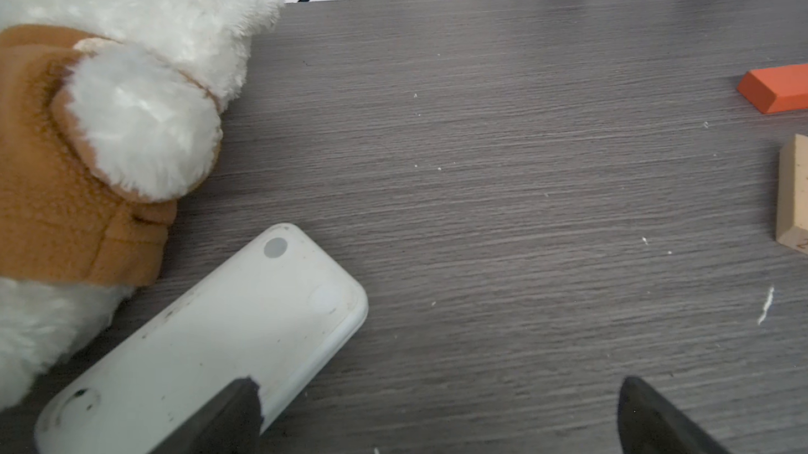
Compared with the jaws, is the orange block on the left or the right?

Right, no doubt.

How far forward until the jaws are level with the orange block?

0.197 m along the approach axis.

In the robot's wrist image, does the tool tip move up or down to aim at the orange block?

It has to go up to point at the orange block.

